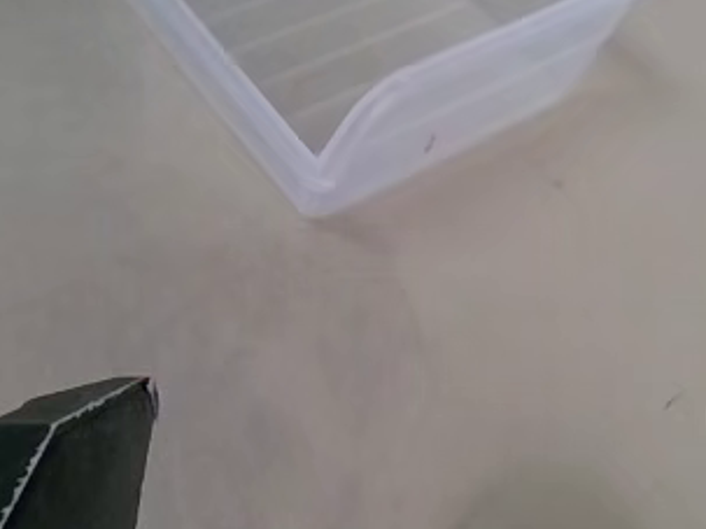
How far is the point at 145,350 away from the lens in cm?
24.2

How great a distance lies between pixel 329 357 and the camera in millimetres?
253

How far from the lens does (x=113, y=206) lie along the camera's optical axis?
26.7cm

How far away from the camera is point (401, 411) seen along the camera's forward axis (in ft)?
0.811

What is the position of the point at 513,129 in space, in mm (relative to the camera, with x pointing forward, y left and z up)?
(314, -54, 46)

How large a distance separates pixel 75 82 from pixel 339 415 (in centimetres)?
13.6

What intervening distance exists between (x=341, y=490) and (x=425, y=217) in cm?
9.4

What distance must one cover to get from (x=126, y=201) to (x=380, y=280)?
7.8cm

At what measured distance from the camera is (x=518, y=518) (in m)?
0.235

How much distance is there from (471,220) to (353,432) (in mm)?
84

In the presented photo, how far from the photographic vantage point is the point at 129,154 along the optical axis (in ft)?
0.913

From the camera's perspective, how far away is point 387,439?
242 mm

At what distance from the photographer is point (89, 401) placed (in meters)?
0.087

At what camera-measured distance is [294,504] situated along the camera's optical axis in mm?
226

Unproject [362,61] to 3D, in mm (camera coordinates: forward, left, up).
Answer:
(313, -2, 68)

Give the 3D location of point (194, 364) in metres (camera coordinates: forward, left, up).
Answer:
(0.243, 0.043, -0.027)

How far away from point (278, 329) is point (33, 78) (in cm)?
11.4
